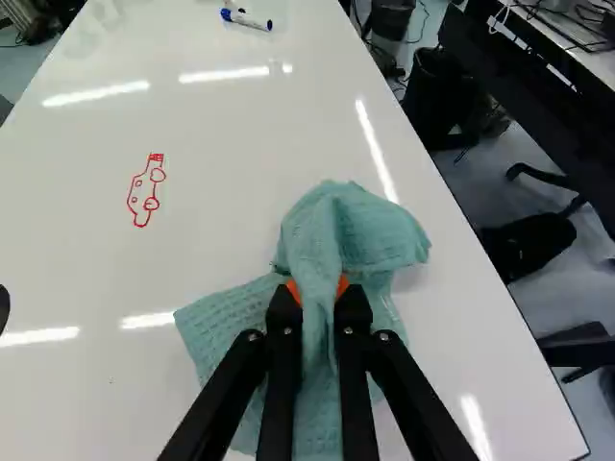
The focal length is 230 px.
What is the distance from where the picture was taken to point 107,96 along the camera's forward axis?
0.341 metres

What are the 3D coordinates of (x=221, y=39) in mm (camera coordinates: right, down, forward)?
(-176, -371, 417)

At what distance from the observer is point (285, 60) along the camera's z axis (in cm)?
38.5

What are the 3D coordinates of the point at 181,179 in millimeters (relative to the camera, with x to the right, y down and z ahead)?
(-160, -72, 269)

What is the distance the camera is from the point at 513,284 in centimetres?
99.8

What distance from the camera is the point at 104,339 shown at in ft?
0.624

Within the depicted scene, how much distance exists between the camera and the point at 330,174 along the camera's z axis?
27.3 cm

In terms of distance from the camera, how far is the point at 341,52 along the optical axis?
395 millimetres

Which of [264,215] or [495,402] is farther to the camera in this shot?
[264,215]

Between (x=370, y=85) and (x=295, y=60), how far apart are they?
0.461 feet

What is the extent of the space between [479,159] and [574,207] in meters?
0.494

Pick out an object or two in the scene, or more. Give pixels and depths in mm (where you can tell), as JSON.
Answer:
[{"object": "white table", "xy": [279, 125], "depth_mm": 311}, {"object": "green towel", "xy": [336, 240]}]

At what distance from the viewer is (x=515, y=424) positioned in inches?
6.47

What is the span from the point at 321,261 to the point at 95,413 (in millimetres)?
204

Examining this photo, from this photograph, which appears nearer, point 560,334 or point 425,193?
point 425,193

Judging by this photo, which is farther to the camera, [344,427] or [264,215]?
[264,215]

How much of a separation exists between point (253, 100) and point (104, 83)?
0.255m

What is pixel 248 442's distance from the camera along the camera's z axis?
0.139 metres
